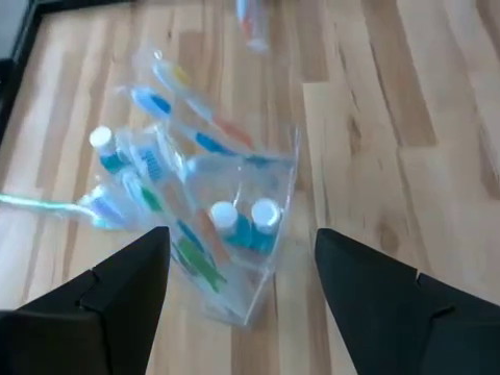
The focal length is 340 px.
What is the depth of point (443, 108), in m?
0.37
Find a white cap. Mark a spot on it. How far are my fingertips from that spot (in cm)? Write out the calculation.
Where the fingertips would meet: pixel (246, 249), depth ≈ 11.0 cm
White cap: pixel (267, 214), depth ≈ 26.7 cm
Forward = object depth - fingertip depth = 26.7 - 11.0 = 15.7 cm
Right of the fingertips ≈ 3.1 cm
Down from the fingertips ≈ 0.0 cm
Total distance = √(forward² + right² + down²) = √(15.7² + 3.1² + 0.0²) = 16.0 cm
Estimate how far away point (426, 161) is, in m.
0.35
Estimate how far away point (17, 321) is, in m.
0.04
